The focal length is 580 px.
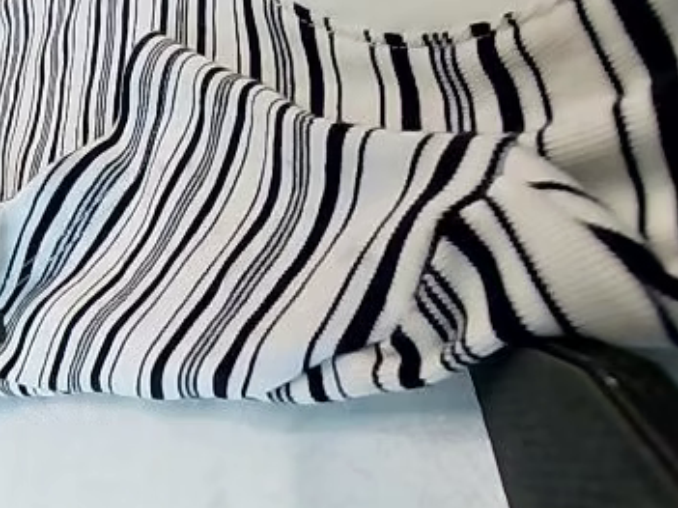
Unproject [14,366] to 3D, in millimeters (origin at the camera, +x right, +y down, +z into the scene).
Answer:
(-97, 33, 161)

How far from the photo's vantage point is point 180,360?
126mm

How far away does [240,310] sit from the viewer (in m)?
0.120

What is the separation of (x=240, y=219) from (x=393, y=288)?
0.147 feet

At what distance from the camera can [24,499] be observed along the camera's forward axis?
0.529 feet

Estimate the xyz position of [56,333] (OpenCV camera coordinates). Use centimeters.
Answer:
(-7.9, 2.2, 15.4)

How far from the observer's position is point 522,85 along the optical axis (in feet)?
0.325

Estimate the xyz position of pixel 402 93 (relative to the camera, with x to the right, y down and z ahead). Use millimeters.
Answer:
(11, -29, 114)

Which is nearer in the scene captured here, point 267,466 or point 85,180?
point 267,466

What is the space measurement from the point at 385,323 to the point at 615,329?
0.032 metres

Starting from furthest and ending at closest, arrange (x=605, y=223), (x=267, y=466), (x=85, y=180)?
1. (x=85, y=180)
2. (x=267, y=466)
3. (x=605, y=223)

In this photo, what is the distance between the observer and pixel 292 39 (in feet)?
0.445

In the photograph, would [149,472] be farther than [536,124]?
Yes

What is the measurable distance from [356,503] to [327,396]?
0.068 feet

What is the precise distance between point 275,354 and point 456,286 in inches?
1.53

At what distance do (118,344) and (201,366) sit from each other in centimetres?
3.1

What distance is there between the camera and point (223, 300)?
12.4 centimetres

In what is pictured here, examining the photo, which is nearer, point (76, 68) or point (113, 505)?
point (113, 505)

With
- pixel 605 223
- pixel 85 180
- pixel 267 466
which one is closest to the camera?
pixel 605 223

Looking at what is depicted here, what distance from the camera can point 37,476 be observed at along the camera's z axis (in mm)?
161

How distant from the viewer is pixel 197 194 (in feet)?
0.454

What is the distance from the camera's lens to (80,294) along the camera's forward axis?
0.154m
